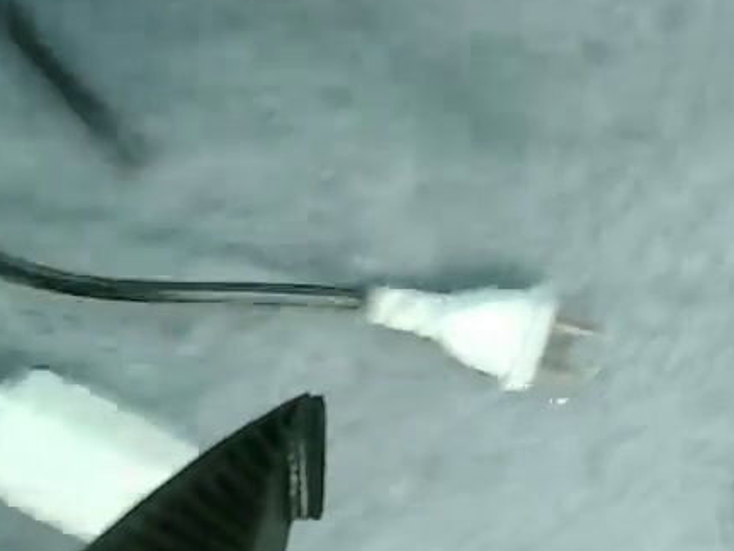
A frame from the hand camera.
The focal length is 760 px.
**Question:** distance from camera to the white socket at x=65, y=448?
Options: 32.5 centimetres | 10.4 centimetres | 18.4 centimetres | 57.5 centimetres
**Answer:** 18.4 centimetres

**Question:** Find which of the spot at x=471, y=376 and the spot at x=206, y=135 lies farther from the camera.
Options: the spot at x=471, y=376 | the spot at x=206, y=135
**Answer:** the spot at x=471, y=376

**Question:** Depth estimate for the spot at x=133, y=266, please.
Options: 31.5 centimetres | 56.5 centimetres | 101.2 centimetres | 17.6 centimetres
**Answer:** 17.6 centimetres

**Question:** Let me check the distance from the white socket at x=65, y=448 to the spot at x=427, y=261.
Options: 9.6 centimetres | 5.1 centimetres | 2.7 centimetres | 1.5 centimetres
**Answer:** 9.6 centimetres

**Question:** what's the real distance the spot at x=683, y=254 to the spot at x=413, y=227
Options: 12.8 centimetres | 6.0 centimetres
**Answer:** 6.0 centimetres

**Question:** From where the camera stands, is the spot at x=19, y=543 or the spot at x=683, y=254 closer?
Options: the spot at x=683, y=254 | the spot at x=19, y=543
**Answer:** the spot at x=683, y=254

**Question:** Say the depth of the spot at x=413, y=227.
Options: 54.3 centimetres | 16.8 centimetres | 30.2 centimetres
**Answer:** 16.8 centimetres

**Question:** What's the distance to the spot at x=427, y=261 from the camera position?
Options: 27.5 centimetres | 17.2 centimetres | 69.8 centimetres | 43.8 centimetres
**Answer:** 17.2 centimetres

